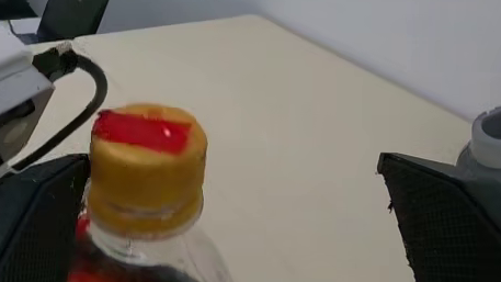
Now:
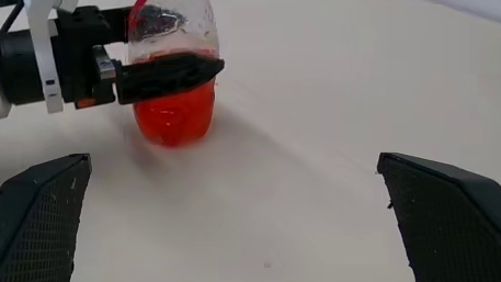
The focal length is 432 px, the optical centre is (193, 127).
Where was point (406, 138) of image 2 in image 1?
[333, 232]
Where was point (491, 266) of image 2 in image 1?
on the gripper
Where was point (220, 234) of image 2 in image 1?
out of view
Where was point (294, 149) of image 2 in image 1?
[228, 238]
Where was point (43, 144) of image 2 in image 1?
out of view
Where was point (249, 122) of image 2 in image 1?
hidden
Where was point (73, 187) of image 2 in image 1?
on the gripper
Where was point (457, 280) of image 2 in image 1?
on the gripper
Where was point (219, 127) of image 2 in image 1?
hidden
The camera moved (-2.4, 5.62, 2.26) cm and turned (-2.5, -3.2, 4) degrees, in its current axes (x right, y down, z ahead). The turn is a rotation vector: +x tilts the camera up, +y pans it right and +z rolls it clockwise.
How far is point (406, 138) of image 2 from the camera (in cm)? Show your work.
Same point in image 1: (333, 232)
Lens distortion: small
Corrected for the turn = (333, 232) rotated by (2.5, 3.2, -4) degrees = (365, 203)
Shift in y = 203 - 138 = 65 px
Pixels from centre = 203 - 127 = 76 px
Depth = (focal length * move down - pixels from centre * move ahead) / shift = (432 * 5.62 - 76 * 2.26) / 65 = (2427.84 - 171.76) / 65 = 2256.08 / 65 = 34.7 cm
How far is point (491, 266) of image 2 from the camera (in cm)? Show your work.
Same point in image 1: it moves with the camera, so can't triangulate
Estimated depth ~ 6.5 cm
